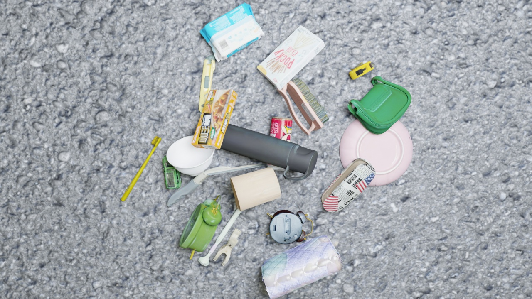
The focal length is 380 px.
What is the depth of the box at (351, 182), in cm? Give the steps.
Edges: (369, 163), (325, 210)
Actual size parallel to the image plane ≈ 16.0 cm
Size in the image = sqrt((369 - 325)^2 + (210 - 163)^2) = 64 px
Depth = focal length * actual size / size in the image = 380 * 16.0 / 64 = 95.0 cm
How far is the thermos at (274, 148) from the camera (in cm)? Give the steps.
Edges: (223, 138), (313, 168)
Actual size parallel to the image plane ≈ 22.6 cm
Size in the image = sqrt((313 - 223)^2 + (168 - 138)^2) = 95 px
Depth = focal length * actual size / size in the image = 380 * 22.6 / 95 = 90.4 cm
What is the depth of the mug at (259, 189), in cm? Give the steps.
Edges: (233, 195), (278, 182)
Actual size parallel to the image plane ≈ 11.5 cm
Size in the image = sqrt((278 - 233)^2 + (195 - 182)^2) = 47 px
Depth = focal length * actual size / size in the image = 380 * 11.5 / 47 = 93.0 cm
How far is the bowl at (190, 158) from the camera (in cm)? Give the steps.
Edges: (171, 144), (208, 167)
Actual size parallel to the image plane ≈ 10.7 cm
Size in the image = sqrt((208 - 171)^2 + (167 - 144)^2) = 44 px
Depth = focal length * actual size / size in the image = 380 * 10.7 / 44 = 92.4 cm
